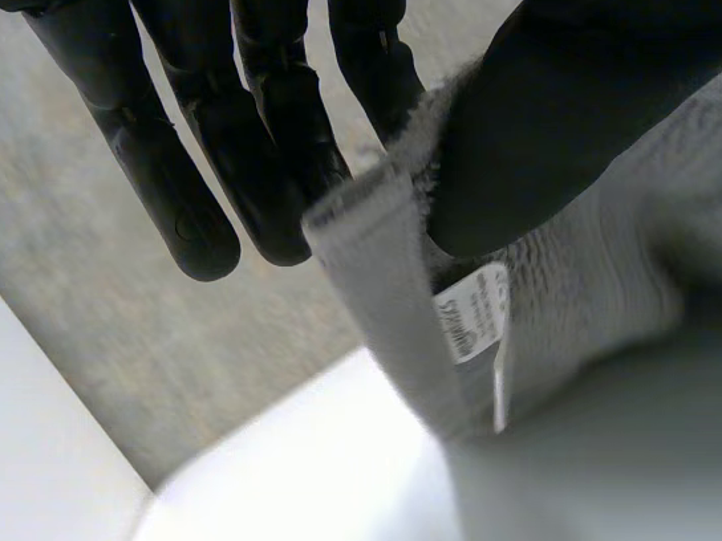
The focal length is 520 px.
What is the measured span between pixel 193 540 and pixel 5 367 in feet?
0.90

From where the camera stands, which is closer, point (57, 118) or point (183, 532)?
point (183, 532)

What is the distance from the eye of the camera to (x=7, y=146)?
1.810ft

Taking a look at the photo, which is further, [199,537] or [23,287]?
[23,287]

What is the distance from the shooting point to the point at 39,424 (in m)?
0.49

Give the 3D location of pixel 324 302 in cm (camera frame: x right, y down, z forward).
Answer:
(-4.3, 3.9, 61.8)

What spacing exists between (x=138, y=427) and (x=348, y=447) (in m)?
0.33

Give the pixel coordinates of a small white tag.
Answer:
(471, 324)

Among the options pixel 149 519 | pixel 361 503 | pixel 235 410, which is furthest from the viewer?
pixel 235 410

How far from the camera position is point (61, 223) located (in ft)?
1.86

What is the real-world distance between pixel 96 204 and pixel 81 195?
1.8 centimetres

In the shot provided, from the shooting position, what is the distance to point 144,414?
600mm

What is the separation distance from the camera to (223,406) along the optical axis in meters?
0.61

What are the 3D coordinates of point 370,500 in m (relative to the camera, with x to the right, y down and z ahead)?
(0.006, 0.138, 0.312)

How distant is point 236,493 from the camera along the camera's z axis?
44.1cm

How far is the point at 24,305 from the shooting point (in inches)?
22.41

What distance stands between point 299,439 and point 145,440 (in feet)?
0.80

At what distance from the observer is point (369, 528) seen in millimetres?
288
